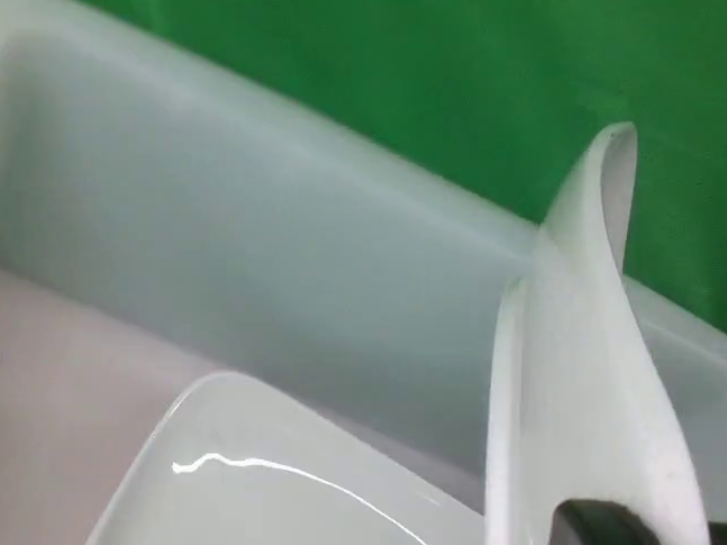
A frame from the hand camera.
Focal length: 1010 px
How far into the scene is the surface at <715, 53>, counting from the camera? Roughly 38.9 centimetres
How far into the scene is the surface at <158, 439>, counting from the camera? Roughly 40.8 centimetres
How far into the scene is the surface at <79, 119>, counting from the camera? Roughly 38.7 centimetres
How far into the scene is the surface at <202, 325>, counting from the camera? Roughly 47.4 centimetres
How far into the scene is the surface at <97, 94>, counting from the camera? Roughly 37.9 centimetres
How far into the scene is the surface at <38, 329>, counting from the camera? Roughly 44.8 centimetres
